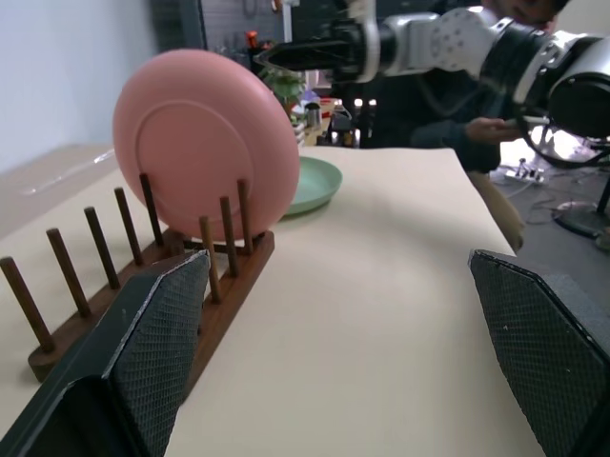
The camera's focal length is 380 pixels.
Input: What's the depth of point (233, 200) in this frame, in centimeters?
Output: 34.9 cm from the camera.
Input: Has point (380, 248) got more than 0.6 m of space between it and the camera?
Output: No
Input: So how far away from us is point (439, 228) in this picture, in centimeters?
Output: I'd say 43.8 cm.
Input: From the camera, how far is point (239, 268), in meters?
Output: 0.341 m.
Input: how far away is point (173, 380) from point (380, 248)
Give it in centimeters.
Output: Somewhere around 34.8 cm.
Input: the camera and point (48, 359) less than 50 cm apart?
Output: Yes
